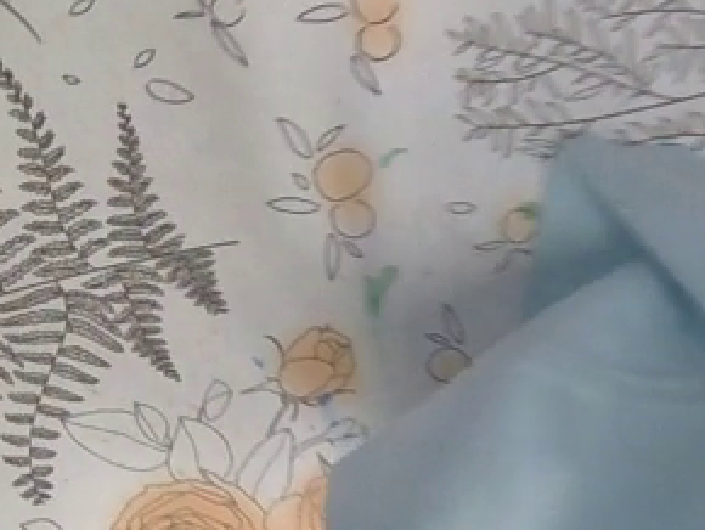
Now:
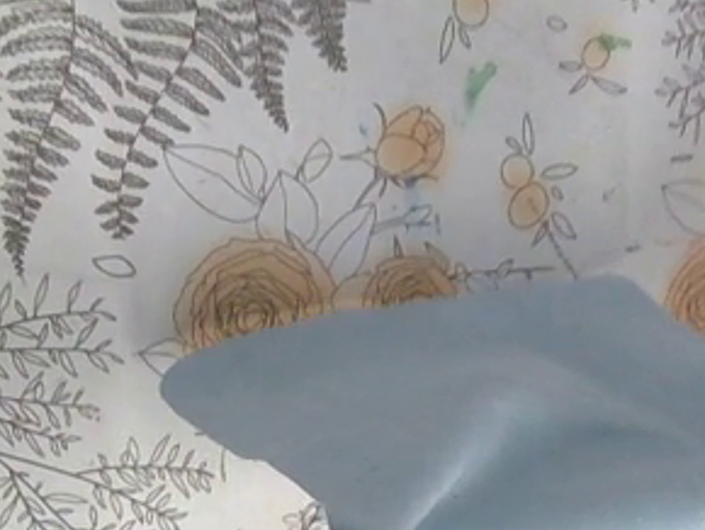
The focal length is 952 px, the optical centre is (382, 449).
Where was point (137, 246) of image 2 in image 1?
[58, 508]
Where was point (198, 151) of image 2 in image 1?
[95, 416]
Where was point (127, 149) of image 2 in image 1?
[29, 427]
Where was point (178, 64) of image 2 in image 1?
[58, 345]
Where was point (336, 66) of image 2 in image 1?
[216, 311]
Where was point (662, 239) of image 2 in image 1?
hidden
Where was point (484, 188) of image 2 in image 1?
[413, 389]
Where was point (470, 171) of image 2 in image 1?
[392, 376]
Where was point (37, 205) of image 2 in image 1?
out of view
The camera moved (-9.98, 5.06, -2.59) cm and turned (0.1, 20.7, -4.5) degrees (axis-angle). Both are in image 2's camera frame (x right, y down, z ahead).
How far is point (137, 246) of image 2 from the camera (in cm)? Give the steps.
In image 1: (58, 508)
Lens distortion: small
Corrected for the turn = (58, 508) rotated by (-0.1, -20.7, 4.5) degrees = (-407, 476)
Shift in x = -407 − 137 = -544 px
Pixels from centre = -407 − 382 = -789 px
Depth = (focal length × move right − pixels from centre × move ahead) ÷ shift = (952 × (-9.98) − (-789) × (-2.59)) ÷ (-544) = (-9500.96 − 2043.51) ÷ (-544) = -11544.47 ÷ (-544) = 21.2 cm
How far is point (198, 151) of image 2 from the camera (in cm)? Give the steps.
In image 1: (95, 416)
Lens distortion: small
Corrected for the turn = (95, 416) rotated by (-0.1, -20.7, 4.5) degrees = (-343, 369)
Shift in x = -343 − 198 = -541 px
Pixels from centre = -343 − 382 = -725 px
Depth = (focal length × move right − pixels from centre × move ahead) ÷ shift = (952 × (-9.98) − (-725) × (-2.59)) ÷ (-541) = (-9500.96 − 1877.75) ÷ (-541) = -11378.71 ÷ (-541) = 21.0 cm
